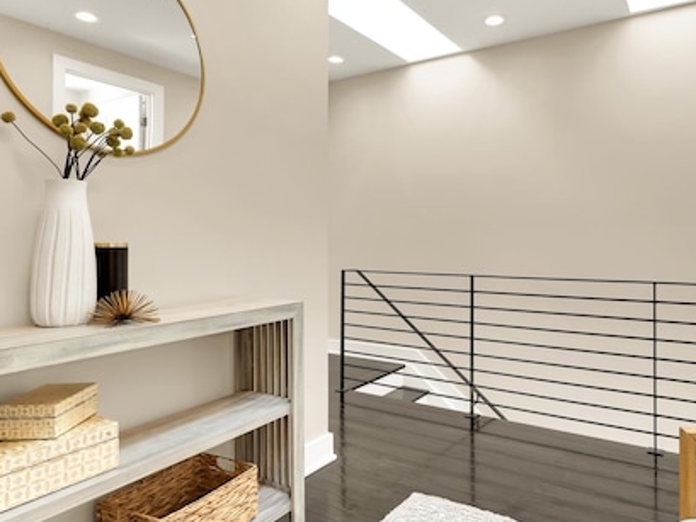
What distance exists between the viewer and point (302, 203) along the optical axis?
241cm

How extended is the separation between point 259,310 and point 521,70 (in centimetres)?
326

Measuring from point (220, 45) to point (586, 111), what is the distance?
9.40ft

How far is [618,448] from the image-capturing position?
2516 mm

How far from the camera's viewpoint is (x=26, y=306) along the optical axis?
1528 millimetres

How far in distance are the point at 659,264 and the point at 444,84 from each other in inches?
92.9

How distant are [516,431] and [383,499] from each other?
3.44 feet

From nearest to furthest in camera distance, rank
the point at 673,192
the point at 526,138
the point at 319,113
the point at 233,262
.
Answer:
the point at 233,262, the point at 319,113, the point at 673,192, the point at 526,138

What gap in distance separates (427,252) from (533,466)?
2.39 m

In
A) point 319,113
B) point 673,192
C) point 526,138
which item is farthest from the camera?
point 526,138

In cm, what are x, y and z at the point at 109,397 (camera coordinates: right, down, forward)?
(-77, 44, 171)

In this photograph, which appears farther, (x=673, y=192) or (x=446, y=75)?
(x=446, y=75)

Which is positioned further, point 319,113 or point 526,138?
point 526,138

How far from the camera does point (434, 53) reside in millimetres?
4217

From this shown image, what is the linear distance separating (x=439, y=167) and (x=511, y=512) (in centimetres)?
305

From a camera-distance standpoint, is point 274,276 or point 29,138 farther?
point 274,276

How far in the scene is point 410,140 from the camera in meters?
4.53

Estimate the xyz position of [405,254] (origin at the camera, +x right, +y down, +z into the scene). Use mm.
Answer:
(576, -71, 4613)

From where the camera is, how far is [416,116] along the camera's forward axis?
448 cm

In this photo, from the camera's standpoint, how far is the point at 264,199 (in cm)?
222

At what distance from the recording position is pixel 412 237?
4565mm

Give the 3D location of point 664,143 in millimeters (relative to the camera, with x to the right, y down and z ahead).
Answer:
(2310, -857, 3256)

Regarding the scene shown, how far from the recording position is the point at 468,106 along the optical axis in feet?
13.7
